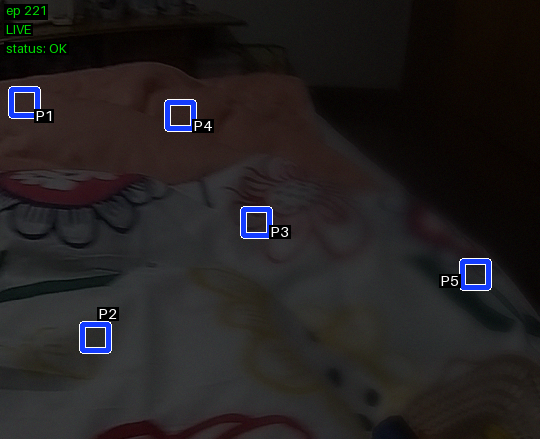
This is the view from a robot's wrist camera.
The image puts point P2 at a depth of 31.2 cm.
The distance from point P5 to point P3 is 29.7 cm.
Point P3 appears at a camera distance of 58.7 cm.
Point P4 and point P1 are 33.0 cm apart.
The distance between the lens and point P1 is 87.6 cm.
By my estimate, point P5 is 60.7 cm from the camera.
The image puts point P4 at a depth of 103.3 cm.
